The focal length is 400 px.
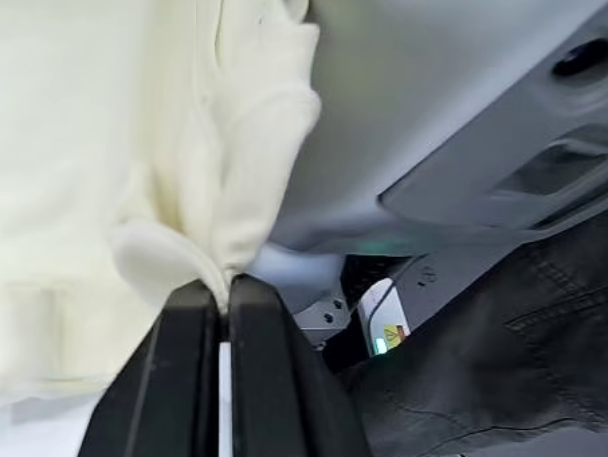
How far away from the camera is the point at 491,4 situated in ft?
0.412

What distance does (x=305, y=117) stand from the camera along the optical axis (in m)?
0.095

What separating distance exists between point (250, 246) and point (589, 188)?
0.607 ft

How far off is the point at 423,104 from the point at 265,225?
3.40 inches

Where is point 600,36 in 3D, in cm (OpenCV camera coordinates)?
(7.8, -5.0, 12.5)

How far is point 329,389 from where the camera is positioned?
6.1cm

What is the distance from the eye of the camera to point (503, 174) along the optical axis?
18.1cm

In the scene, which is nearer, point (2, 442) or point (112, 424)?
point (112, 424)

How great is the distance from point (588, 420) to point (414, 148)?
275 mm

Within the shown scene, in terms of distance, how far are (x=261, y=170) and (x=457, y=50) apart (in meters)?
0.079

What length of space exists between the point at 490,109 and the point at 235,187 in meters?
0.095

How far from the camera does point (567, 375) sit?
0.979ft

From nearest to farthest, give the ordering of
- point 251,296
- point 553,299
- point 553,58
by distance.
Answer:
point 251,296
point 553,58
point 553,299

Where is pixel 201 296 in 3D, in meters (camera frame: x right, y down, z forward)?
(-0.020, 0.013, 0.078)

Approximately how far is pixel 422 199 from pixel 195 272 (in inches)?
4.96

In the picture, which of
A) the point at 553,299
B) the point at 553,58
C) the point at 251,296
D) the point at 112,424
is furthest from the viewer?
the point at 553,299

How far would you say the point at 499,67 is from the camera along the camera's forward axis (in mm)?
136

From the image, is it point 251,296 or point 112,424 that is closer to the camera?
point 112,424

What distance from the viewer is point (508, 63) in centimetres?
13.4

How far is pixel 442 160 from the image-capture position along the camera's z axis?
16.4cm

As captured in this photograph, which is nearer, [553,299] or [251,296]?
[251,296]

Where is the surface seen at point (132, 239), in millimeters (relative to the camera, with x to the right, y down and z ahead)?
(-41, 3, 94)

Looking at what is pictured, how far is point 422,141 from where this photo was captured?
0.519ft
